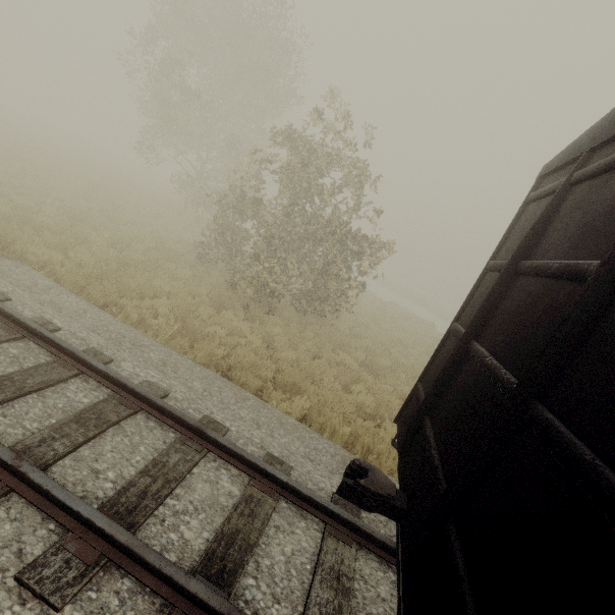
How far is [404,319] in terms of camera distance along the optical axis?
76.7 ft

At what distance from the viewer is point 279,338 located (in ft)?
31.0

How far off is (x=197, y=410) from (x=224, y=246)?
9.58m

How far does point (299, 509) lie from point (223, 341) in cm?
466

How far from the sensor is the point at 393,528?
4.28 metres

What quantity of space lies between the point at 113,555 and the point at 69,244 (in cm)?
867

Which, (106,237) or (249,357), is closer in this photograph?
(249,357)

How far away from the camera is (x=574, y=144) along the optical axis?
124 inches

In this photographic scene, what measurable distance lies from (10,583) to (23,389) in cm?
213

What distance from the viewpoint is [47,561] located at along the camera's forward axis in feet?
8.00

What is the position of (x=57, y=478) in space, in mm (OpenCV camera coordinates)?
(-2370, 1619, 3075)

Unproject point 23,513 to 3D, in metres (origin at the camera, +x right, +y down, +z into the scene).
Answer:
(-2.37, 1.72, 2.70)

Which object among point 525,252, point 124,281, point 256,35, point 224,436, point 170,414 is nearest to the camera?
point 525,252

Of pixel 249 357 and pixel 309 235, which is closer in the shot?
pixel 249 357

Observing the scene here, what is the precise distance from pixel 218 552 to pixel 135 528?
78 cm

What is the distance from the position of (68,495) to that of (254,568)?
1.79 metres

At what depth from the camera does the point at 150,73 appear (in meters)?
16.6

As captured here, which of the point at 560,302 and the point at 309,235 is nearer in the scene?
the point at 560,302

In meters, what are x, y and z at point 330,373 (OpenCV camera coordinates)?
(0.62, 1.79, 8.82)

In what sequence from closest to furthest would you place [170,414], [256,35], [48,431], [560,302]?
[560,302]
[48,431]
[170,414]
[256,35]

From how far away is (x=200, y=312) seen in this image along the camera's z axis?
8.65 meters

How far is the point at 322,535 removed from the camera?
374cm
